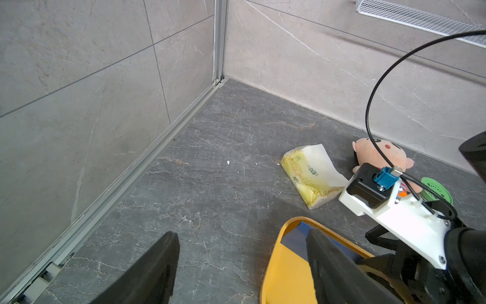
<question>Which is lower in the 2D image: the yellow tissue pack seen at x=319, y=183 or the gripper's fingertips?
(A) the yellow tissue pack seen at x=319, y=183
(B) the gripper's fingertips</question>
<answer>B</answer>
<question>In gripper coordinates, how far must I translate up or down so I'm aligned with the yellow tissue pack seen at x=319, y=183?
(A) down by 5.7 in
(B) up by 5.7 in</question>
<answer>A</answer>
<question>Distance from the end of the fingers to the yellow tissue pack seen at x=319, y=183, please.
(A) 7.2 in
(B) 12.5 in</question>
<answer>B</answer>
